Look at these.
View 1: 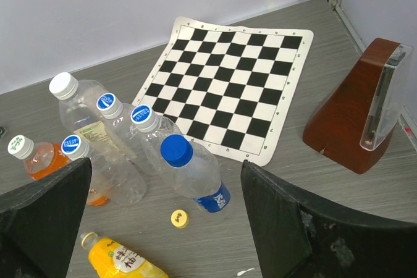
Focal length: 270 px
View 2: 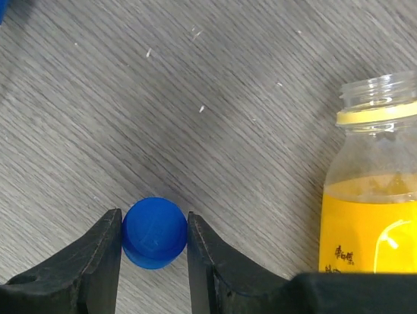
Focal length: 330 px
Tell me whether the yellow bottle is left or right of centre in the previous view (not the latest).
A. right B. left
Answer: B
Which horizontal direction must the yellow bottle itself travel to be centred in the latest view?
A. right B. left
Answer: B
